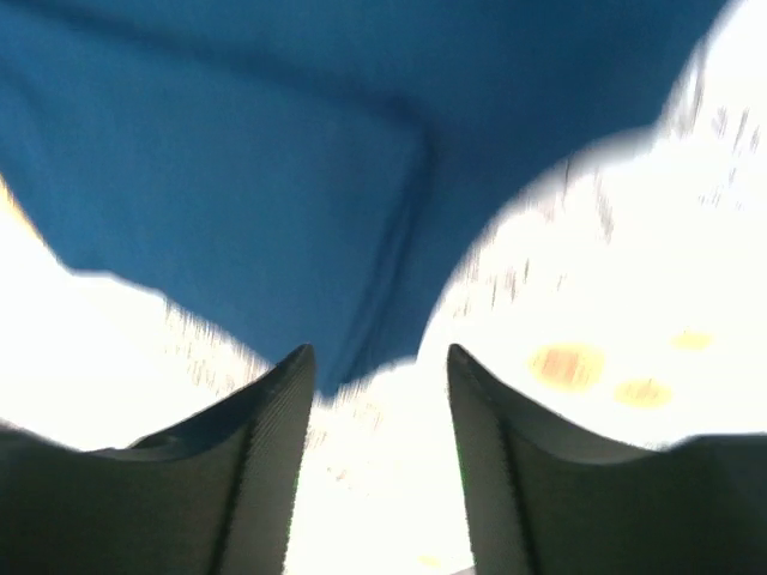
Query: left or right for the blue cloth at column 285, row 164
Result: left
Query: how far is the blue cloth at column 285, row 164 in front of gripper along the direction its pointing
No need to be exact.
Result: 0.08 meters
